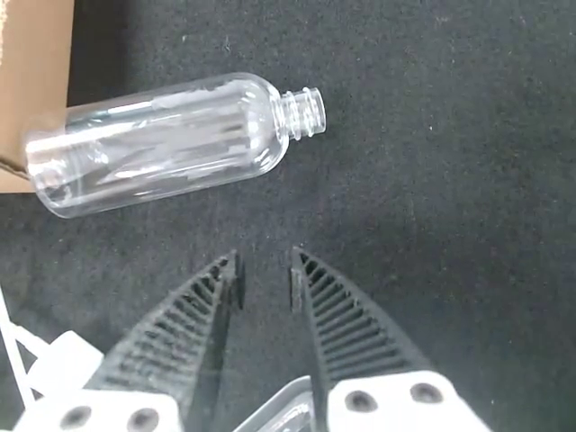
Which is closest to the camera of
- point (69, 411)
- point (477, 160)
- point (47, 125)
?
point (69, 411)

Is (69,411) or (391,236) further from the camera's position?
(391,236)

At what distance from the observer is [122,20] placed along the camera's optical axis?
0.665ft

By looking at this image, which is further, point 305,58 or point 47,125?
point 305,58

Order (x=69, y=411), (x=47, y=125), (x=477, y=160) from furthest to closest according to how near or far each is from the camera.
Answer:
(x=477, y=160) → (x=47, y=125) → (x=69, y=411)

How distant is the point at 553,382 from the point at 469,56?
0.500 feet

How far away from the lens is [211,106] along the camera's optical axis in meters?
0.15

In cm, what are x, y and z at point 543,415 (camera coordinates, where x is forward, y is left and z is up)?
(16.9, -10.9, -8.6)

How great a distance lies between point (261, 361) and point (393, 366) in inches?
3.75

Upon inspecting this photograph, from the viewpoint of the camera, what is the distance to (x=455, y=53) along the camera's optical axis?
20.0 cm

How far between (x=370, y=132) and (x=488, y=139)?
0.06 m

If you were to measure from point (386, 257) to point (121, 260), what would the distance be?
11.7cm

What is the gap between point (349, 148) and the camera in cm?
19.0

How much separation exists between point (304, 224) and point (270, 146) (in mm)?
41

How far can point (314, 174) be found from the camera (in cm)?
18.8

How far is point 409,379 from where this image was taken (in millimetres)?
80

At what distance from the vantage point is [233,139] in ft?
0.51

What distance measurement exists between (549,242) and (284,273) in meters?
0.12

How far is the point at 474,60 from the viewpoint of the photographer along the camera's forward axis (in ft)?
0.66

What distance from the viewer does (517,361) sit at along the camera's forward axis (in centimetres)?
17.3

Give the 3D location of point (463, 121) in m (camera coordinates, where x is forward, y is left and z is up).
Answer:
(0.193, -0.085, 0.042)

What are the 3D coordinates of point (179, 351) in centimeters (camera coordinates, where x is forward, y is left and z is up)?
(9.2, 2.3, -3.2)

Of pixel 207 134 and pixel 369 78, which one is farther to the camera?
pixel 369 78
